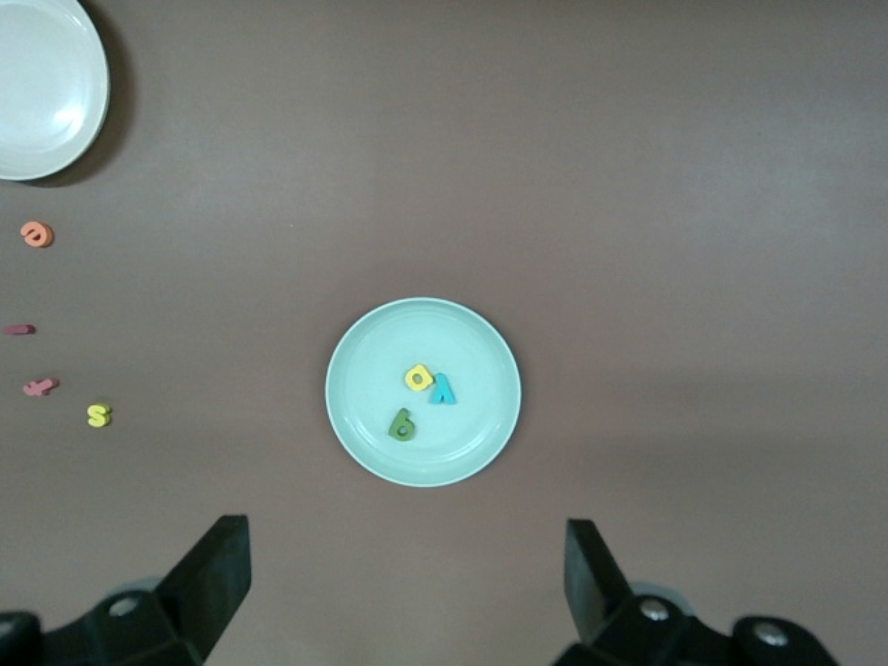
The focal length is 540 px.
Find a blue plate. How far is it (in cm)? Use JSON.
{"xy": [454, 440], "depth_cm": 57.1}
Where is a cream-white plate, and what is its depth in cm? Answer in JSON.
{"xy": [53, 63], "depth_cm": 51.9}
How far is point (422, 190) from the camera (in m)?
0.538
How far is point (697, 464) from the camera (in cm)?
57.2
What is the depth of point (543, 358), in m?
0.560
